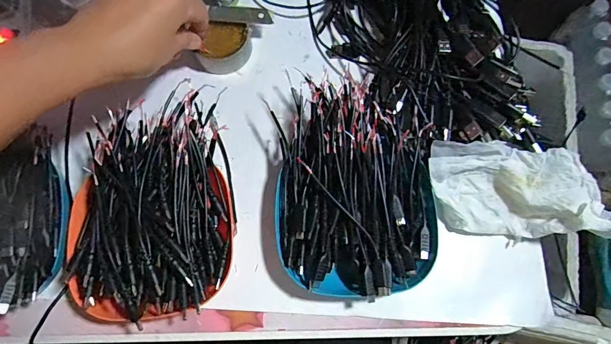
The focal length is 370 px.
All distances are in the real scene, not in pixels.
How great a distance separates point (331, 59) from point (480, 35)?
150 mm

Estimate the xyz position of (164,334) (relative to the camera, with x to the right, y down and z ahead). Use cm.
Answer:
(-12.3, 14.3, 32.5)

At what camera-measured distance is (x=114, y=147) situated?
32.1cm

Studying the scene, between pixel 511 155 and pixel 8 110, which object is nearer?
pixel 8 110

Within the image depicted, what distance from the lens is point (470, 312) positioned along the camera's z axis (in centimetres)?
40.6

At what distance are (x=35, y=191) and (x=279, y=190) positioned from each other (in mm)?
212

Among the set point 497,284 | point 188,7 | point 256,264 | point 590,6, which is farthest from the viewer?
point 590,6

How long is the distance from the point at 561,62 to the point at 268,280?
73.0 cm

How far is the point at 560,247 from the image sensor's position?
24.83 inches

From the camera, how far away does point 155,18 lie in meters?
0.27

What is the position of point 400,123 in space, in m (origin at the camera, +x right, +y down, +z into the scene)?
(0.085, -0.044, 0.333)

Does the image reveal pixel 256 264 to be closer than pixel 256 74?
Yes

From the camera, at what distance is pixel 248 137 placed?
378mm

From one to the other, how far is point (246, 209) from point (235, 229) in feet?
0.07

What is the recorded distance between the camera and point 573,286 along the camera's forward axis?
610 millimetres

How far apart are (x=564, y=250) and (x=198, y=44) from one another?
65.6cm

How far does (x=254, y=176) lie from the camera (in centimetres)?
36.5

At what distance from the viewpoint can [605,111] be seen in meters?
0.70

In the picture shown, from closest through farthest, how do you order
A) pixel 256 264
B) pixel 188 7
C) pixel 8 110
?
1. pixel 8 110
2. pixel 188 7
3. pixel 256 264

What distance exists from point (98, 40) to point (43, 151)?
0.469 feet

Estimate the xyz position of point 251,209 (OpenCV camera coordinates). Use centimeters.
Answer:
(-5.2, 3.6, 35.3)

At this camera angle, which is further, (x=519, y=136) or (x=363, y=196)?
(x=519, y=136)

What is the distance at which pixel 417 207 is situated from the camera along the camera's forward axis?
334mm
